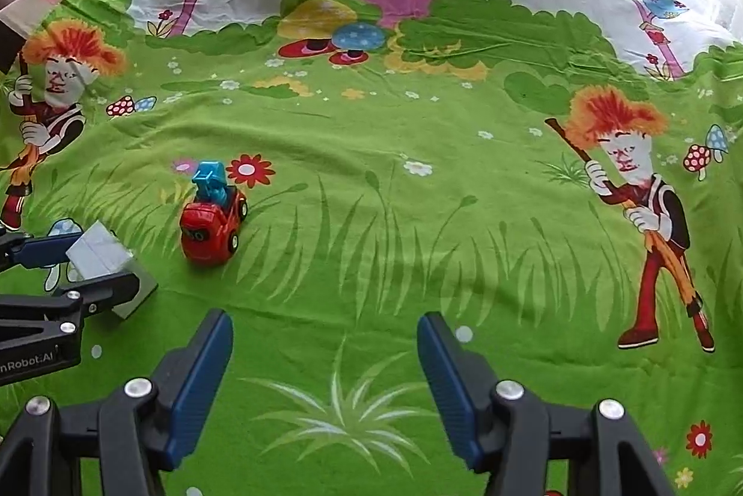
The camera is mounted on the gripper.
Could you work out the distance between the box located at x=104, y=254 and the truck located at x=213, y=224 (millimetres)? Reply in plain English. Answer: They're about 70 mm apart.
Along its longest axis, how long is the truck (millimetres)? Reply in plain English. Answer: Maybe 64 mm.
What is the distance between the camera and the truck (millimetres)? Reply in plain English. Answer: About 212 mm from the camera.
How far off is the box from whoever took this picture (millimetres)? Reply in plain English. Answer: Roughly 191 mm from the viewpoint.
